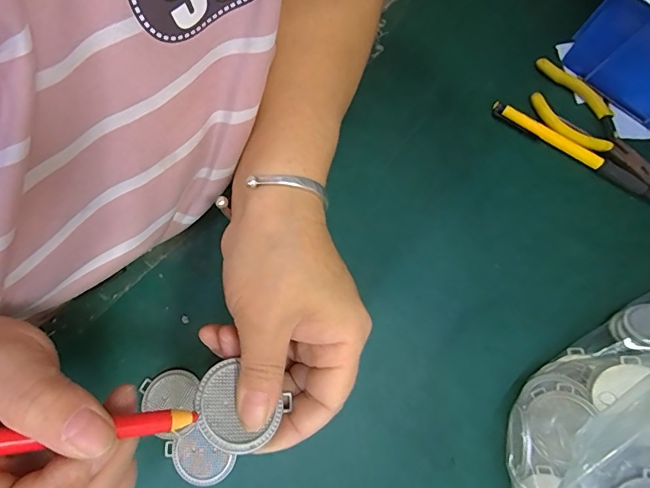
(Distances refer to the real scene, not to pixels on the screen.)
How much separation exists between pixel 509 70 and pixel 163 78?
0.960 ft

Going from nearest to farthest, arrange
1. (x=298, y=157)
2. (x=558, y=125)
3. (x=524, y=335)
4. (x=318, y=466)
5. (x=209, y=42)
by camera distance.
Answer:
(x=209, y=42)
(x=298, y=157)
(x=318, y=466)
(x=524, y=335)
(x=558, y=125)

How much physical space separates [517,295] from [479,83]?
0.557 feet

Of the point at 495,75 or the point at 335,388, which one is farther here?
the point at 495,75

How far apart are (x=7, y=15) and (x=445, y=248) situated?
0.911ft

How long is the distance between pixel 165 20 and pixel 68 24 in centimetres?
3.3

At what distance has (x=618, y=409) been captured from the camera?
0.21 meters

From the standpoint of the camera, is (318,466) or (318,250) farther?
(318,466)

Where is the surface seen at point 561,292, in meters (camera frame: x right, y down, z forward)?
(0.168, 0.035, 0.316)

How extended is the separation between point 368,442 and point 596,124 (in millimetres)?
298

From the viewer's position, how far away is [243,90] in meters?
0.19

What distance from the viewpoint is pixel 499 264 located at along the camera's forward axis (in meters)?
0.32

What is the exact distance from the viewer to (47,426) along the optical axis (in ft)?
0.45

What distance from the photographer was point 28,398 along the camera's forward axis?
0.447ft

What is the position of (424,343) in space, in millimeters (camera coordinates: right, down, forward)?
(68, 69, 298)

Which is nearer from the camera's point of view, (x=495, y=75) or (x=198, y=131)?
(x=198, y=131)

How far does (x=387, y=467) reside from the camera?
27.6cm

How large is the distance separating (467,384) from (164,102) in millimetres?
256

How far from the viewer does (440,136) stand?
0.34 m

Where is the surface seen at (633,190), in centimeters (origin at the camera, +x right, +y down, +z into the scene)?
(23.0, -4.0, 33.5)

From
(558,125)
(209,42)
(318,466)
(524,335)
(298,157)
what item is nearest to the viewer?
(209,42)

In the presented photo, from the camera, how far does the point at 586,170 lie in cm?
33.7

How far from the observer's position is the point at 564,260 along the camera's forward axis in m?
0.32
